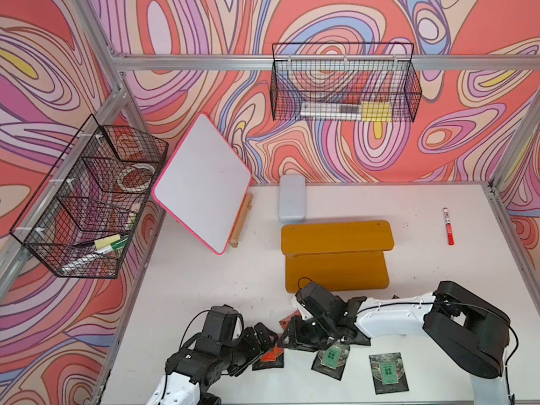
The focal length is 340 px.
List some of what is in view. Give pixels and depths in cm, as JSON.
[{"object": "green tea bag large", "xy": [388, 374], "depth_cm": 82.1}, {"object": "yellow wooden two-tier shelf", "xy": [341, 256], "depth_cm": 102.7}, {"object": "white plastic box", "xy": [292, 187], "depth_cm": 119.5}, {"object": "green tea bag small", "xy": [331, 362], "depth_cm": 83.6}, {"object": "wooden whiteboard stand", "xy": [247, 206], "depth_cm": 109.3}]
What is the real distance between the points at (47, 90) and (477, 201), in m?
1.232
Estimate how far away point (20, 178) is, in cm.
64.9
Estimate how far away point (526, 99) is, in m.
1.021
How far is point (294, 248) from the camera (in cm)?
89.2
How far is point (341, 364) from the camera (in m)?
0.836
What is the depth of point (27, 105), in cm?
66.7
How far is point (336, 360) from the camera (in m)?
0.843
